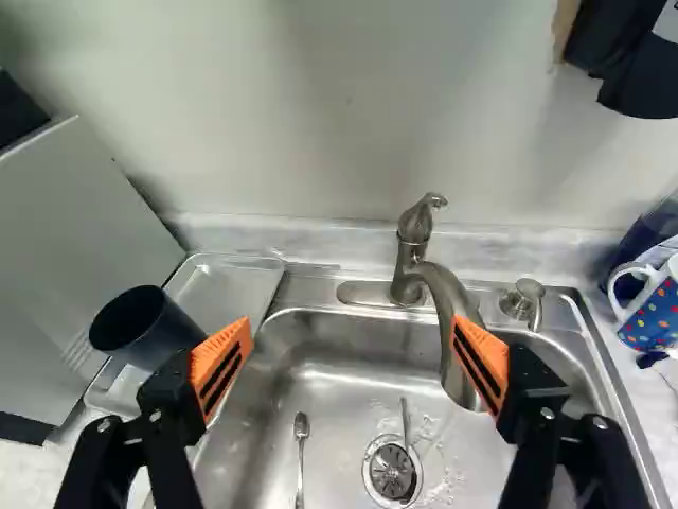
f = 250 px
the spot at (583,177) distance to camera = 37cm
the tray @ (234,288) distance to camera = 53cm
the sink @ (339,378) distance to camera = 58cm
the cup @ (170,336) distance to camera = 31cm
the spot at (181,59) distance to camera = 34cm
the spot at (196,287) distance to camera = 54cm
